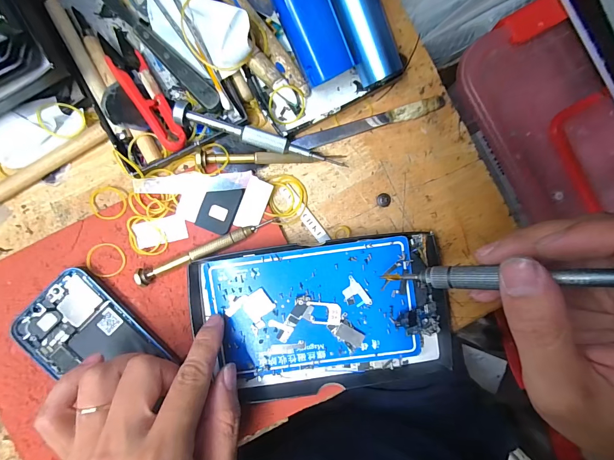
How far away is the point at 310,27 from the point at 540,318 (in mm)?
210

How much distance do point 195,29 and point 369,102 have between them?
0.138m

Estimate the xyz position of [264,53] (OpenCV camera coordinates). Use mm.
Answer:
(-31, -129, 237)

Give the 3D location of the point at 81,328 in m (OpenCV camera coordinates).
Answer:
(-0.168, 0.074, 0.242)

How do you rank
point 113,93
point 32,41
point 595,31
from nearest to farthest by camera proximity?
point 32,41, point 113,93, point 595,31

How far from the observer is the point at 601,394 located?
137 millimetres

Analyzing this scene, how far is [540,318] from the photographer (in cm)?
14.0

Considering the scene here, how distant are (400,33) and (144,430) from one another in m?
0.319

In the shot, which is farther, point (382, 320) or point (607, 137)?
point (607, 137)

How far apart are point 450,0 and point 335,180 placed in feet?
0.827

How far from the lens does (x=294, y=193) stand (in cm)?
25.3

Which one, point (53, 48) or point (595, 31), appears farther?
point (595, 31)

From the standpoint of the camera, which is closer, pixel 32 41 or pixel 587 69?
pixel 32 41

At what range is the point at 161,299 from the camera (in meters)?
0.248

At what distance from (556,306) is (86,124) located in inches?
12.18

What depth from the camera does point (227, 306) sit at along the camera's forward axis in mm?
238

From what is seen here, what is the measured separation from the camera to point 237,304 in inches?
9.39

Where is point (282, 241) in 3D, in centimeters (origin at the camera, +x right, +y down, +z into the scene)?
(-1.9, 0.9, 24.8)

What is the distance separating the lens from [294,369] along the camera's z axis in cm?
24.2

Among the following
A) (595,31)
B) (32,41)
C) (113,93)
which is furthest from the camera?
(595,31)

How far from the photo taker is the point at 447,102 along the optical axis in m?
0.253

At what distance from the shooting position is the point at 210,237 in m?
0.250

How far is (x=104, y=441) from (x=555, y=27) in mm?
449
